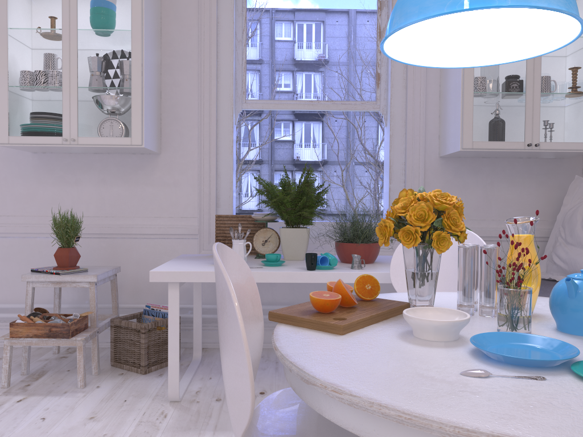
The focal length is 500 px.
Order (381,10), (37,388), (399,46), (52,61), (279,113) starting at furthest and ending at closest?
(279,113) → (381,10) → (52,61) → (37,388) → (399,46)

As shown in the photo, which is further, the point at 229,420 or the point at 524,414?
the point at 229,420

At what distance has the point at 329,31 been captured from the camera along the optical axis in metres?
3.38

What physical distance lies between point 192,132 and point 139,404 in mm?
1690

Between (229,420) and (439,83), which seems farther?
(439,83)

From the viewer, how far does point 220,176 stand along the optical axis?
10.8 feet

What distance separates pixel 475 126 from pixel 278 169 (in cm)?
391

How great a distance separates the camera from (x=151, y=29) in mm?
2982

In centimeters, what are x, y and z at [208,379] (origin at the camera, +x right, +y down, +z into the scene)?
(-44, 84, 265)

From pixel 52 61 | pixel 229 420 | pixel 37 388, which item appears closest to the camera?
pixel 229 420

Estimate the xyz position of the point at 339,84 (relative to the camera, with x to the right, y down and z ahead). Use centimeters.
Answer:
(32, -90, 339)

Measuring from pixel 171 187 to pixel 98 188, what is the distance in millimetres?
463

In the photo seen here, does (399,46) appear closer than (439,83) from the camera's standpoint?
Yes

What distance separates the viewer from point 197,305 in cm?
295

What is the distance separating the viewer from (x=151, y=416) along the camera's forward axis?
2.18 meters

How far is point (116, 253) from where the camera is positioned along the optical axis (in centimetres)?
326

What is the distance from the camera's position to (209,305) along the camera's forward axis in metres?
3.21

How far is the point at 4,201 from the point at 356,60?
2.47 meters

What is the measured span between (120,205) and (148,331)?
92 cm

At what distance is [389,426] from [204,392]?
187 cm

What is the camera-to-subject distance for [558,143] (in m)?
2.89

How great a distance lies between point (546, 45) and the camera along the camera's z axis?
1599 mm

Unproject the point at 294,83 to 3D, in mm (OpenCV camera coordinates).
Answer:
(21, -908, 3390)
